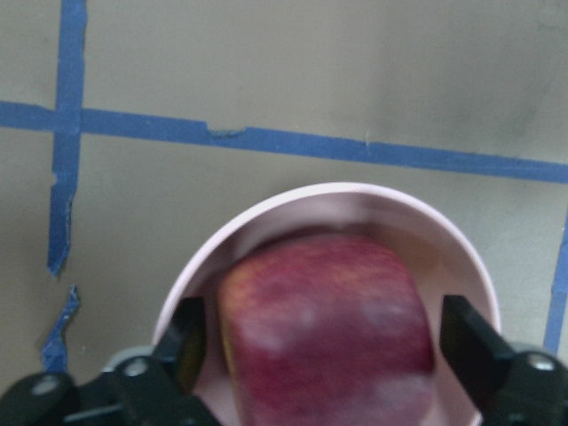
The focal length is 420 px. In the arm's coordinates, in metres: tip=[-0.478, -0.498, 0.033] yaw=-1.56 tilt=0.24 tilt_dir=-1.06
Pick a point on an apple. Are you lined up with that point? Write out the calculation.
Apple: pixel (326, 332)
Going straight down, the gripper lands at: (321, 312)
Gap right in the picture ~ -0.005 m
Gap up in the picture ~ 0.002 m
Picture right, in the arm's axes = (cos(yaw), sin(yaw)) = (cos(-1.56), sin(-1.56)) = (0.011, -1.000)
Picture up, in the arm's axes = (-sin(yaw), cos(yaw)) = (1.000, 0.011)
Move = gap right * picture right + gap up * picture up = -0.005 * (0.011, -1.000) + 0.002 * (1.000, 0.011) = (0.002, 0.005) m
Goal = tip + move = (-0.478, -0.498) + (0.002, 0.005) = (-0.476, -0.493) m
Length of the move = sqrt(0.002**2 + 0.005**2) = 0.005 m
Lined up (within 0.02 m)? 0.005 < 0.02, so yes
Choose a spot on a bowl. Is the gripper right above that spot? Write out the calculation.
Bowl: pixel (445, 264)
Going straight down, the gripper lands at: (321, 312)
Gap right in the picture ~ 0.068 m
Gap up in the picture ~ 0.009 m
Picture right, in the arm's axes = (cos(yaw), sin(yaw)) = (cos(-1.56), sin(-1.56)) = (0.011, -1.000)
Picture up, in the arm's axes = (-sin(yaw), cos(yaw)) = (1.000, 0.011)
Move = gap right * picture right + gap up * picture up = 0.068 * (0.011, -1.000) + 0.009 * (1.000, 0.011) = (0.010, -0.068) m
Goal = tip + move = (-0.478, -0.498) + (0.010, -0.068) = (-0.468, -0.566) m
Length of the move = sqrt(0.010**2 + (-0.068)**2) = 0.069 m
Lined up (within 0.02 m)? 0.069 >= 0.02, so no
